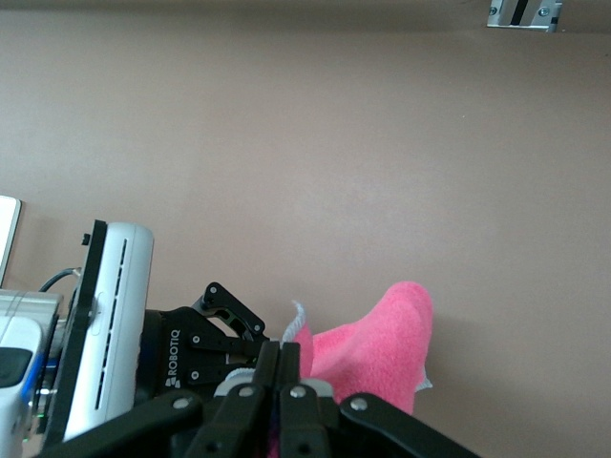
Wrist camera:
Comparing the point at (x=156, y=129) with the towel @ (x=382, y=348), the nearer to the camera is the towel @ (x=382, y=348).
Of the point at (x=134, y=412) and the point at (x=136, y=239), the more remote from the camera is the point at (x=136, y=239).
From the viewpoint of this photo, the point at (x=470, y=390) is 436 millimetres away.
